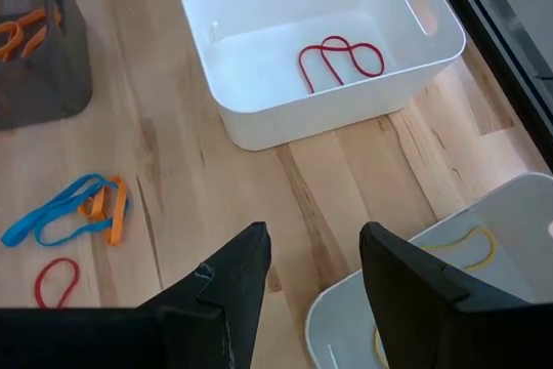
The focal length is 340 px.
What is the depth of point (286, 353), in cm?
24.5
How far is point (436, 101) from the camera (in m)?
0.327
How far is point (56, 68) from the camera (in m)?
0.243
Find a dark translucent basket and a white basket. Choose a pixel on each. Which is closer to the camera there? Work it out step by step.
Dark translucent basket: pixel (27, 91), depth ≈ 24.4 cm
White basket: pixel (252, 34), depth ≈ 32.8 cm
Compare the depths: 24.4 < 32.8
Closer to the camera: dark translucent basket
